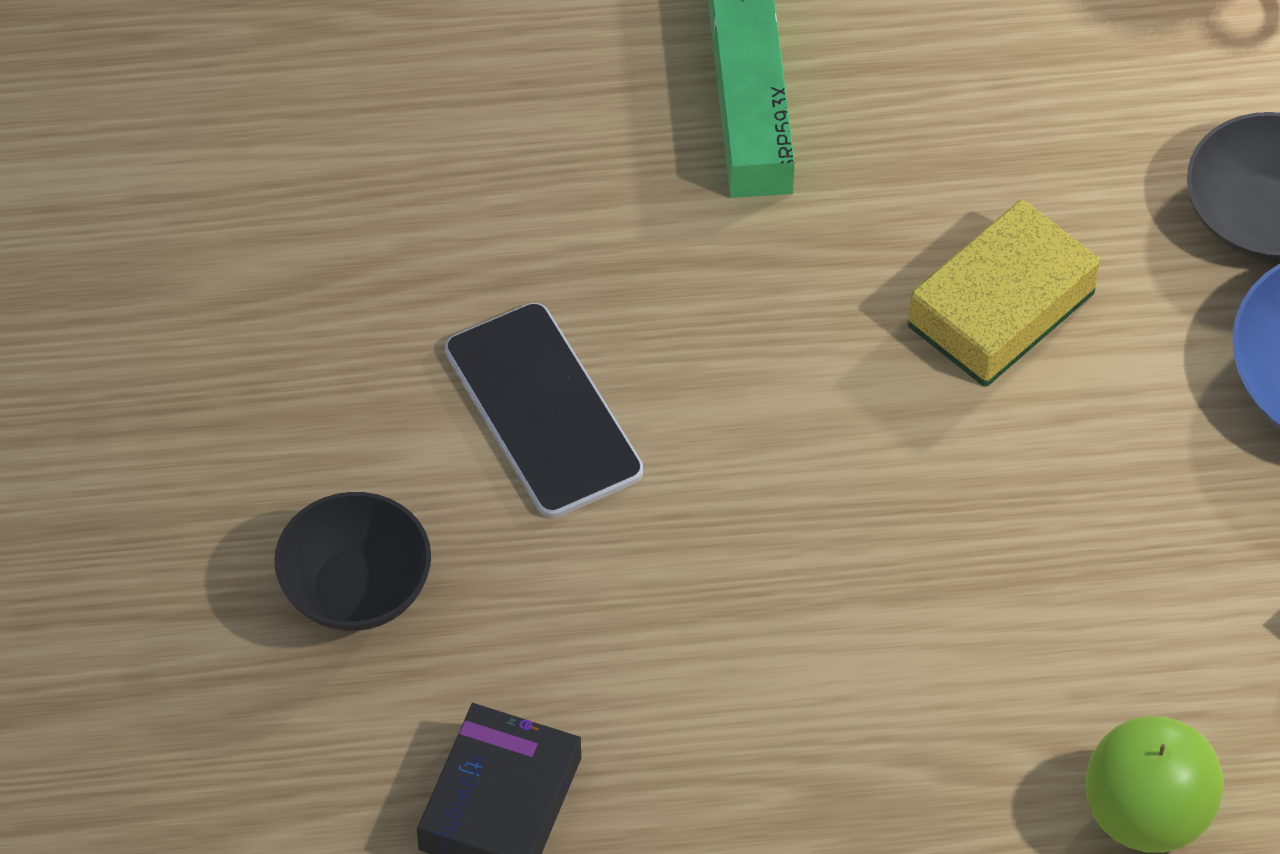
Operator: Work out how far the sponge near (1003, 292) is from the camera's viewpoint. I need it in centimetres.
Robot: Estimated at 268 cm.
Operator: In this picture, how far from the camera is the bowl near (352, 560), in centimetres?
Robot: It's roughly 261 cm from the lens.
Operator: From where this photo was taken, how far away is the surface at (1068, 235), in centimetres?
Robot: Approximately 270 cm.
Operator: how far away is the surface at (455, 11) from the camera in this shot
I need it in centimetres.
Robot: It's about 286 cm away.
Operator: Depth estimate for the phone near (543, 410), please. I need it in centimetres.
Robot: Around 266 cm.
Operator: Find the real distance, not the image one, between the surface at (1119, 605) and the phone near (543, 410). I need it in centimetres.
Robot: I get 39 cm.
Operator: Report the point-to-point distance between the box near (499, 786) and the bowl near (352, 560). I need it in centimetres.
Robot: It's about 20 cm.
